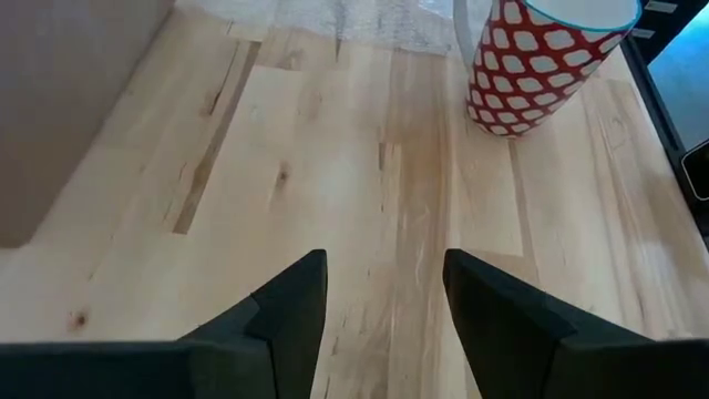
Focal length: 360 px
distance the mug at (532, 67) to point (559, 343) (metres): 0.217
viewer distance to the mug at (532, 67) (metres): 0.227
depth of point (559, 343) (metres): 0.056
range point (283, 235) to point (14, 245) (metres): 0.154
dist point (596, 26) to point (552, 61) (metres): 0.029
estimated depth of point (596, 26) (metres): 0.210
